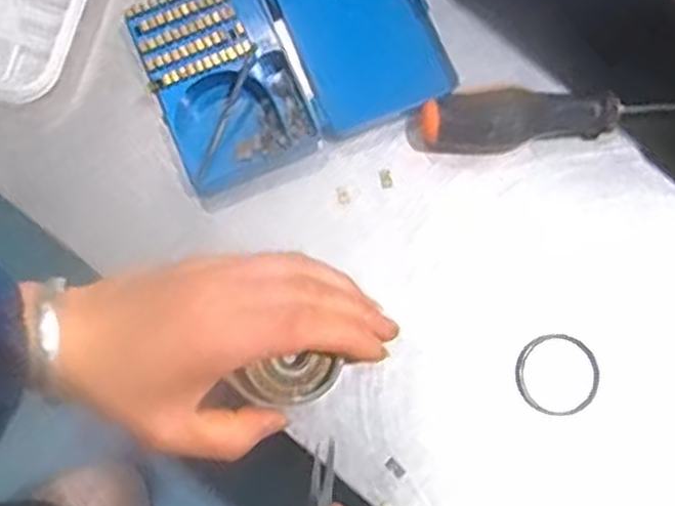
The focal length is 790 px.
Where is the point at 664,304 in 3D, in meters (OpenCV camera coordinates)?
(0.168, 0.027, 0.402)

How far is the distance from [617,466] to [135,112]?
306 mm

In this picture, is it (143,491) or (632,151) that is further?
(143,491)

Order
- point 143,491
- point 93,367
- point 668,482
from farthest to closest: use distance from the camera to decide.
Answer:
1. point 143,491
2. point 668,482
3. point 93,367

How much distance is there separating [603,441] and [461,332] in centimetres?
8.8

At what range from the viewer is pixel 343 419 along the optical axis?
0.391 m

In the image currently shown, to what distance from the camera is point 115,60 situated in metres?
0.428

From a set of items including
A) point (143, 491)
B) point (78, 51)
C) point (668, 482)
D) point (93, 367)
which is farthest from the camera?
point (143, 491)

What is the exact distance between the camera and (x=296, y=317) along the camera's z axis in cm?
34.7

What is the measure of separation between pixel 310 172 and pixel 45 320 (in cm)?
14.9

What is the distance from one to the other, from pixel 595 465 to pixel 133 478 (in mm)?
807

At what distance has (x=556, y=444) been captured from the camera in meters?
0.390

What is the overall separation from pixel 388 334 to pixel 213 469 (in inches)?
30.45

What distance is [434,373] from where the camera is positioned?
39.7 cm

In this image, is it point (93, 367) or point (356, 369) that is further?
point (356, 369)

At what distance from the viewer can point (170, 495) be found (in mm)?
1070

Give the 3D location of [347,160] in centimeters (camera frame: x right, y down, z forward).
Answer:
(0.5, -4.9, 41.4)

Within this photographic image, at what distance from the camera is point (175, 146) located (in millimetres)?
409

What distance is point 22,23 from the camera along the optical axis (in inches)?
16.89

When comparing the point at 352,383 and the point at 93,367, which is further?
the point at 352,383

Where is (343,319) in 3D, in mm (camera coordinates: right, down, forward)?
(3, 30, 358)

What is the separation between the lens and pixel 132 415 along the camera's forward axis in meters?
0.355

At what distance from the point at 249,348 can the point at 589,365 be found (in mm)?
173
